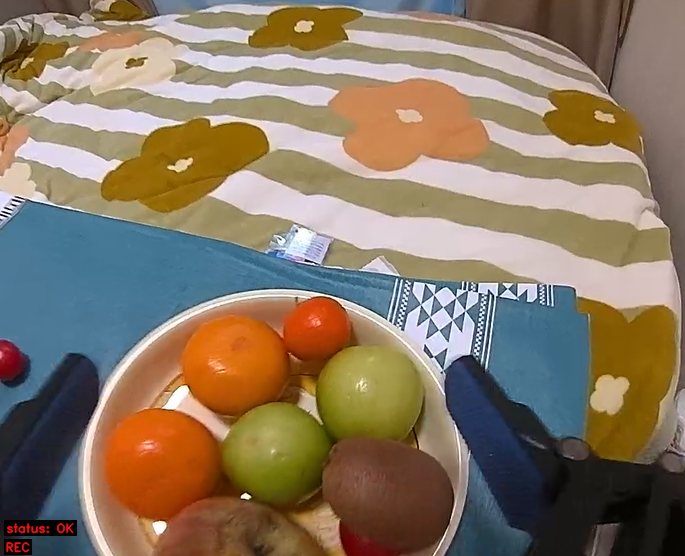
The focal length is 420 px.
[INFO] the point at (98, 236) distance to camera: 29.9 cm
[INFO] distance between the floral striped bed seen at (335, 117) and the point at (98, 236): 48.0 cm
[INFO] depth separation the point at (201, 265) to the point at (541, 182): 28.6 cm
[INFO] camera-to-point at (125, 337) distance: 25.0 cm
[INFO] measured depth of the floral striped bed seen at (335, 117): 66.7 cm
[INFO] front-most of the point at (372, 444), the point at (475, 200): the point at (372, 444)
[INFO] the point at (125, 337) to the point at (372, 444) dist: 18.3 cm
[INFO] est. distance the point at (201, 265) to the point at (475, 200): 41.2 cm
